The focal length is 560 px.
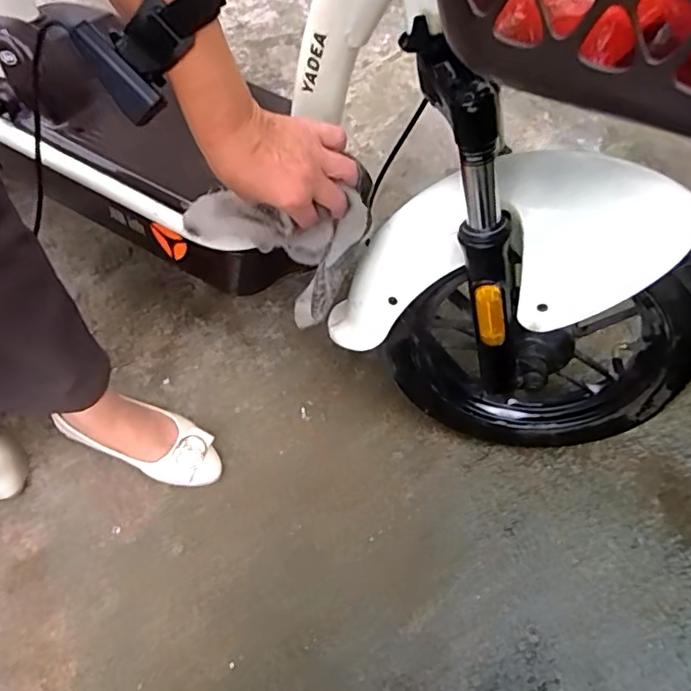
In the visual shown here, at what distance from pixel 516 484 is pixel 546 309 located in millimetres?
310

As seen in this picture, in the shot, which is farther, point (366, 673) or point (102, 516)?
point (102, 516)

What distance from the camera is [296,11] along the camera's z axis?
1247mm

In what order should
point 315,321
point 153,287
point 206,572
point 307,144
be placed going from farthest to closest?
1. point 153,287
2. point 206,572
3. point 315,321
4. point 307,144

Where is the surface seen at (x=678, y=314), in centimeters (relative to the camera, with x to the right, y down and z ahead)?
(32.9, -3.0, 55.2)

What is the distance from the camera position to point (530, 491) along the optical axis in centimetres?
74.0

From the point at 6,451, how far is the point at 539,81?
816 millimetres

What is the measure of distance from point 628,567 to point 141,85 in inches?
28.94

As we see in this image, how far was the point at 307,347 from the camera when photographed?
0.862 meters

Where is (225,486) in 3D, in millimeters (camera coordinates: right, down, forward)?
(-163, 192, 762)

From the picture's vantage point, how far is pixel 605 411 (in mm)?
679

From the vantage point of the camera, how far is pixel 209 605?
2.273 ft

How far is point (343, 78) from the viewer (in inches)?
19.83

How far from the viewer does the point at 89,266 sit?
0.936 metres

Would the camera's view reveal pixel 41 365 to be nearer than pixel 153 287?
Yes

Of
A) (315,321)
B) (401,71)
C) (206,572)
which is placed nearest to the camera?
(315,321)

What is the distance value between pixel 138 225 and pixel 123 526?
393mm

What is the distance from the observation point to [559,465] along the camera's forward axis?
752 millimetres

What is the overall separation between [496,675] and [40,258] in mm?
675

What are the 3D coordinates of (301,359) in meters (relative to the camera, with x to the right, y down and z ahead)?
(-0.067, 0.022, 0.853)

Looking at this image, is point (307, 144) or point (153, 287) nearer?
point (307, 144)

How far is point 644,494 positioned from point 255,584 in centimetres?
51.5

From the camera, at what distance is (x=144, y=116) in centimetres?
41.0
